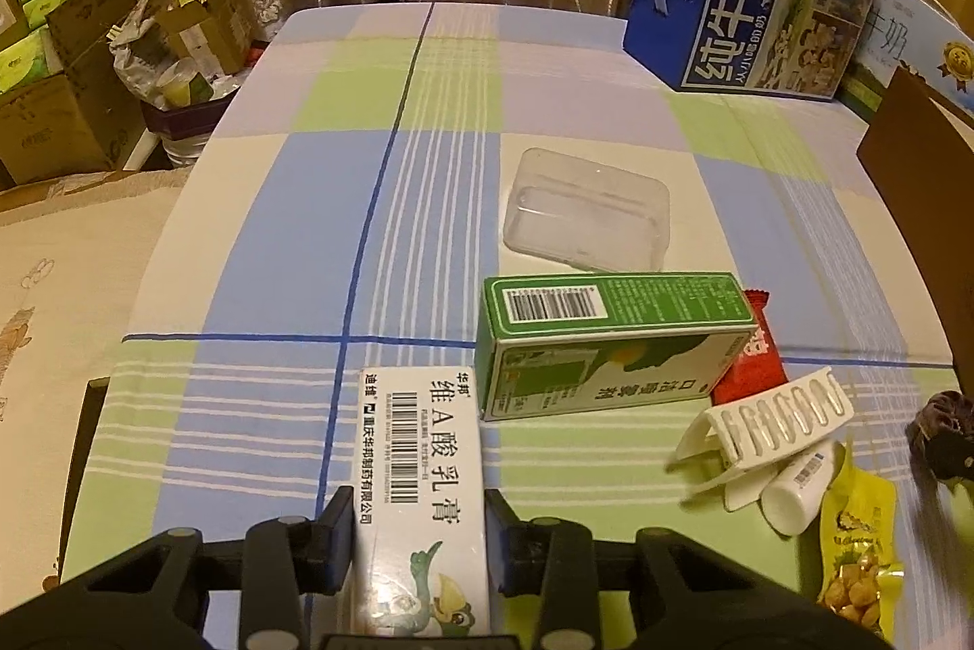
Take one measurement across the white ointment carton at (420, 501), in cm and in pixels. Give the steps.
Physical span: about 3.7 cm
Edges: (354, 501), (483, 501)
Span in pixels = 483 - 354 = 129 px
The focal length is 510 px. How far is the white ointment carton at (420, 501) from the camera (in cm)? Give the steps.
Distance = focal length * physical span / span in pixels = 510 * 3.7 / 129 = 14.6 cm
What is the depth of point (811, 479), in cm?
16.4
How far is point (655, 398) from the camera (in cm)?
21.1
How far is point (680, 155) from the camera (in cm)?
30.5
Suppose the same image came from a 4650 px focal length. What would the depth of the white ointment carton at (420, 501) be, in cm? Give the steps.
Distance = focal length * physical span / span in pixels = 4650 * 3.7 / 129 = 133.4 cm
